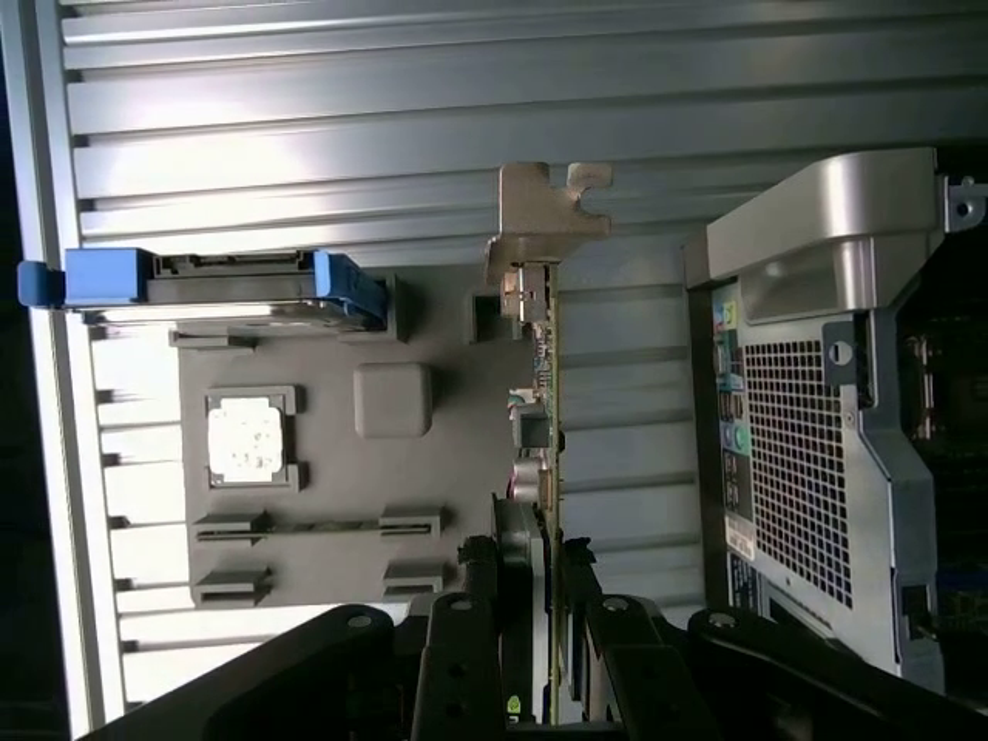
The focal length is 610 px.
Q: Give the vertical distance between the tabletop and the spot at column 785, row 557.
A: Approx. 0.085 metres.
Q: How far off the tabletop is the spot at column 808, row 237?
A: Approx. 0.151 metres.
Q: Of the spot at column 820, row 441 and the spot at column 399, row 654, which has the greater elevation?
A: The spot at column 399, row 654.
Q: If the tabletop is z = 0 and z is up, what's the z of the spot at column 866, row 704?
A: Approx. 0.303 metres.
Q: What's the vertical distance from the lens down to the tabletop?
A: Approx. 0.381 metres.
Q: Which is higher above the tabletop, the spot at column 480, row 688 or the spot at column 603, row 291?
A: The spot at column 480, row 688.
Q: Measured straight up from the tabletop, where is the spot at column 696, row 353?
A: Approx. 0.015 metres.
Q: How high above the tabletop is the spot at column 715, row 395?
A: Approx. 0.016 metres.
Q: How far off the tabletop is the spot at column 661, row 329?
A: Approx. 0.000 metres.
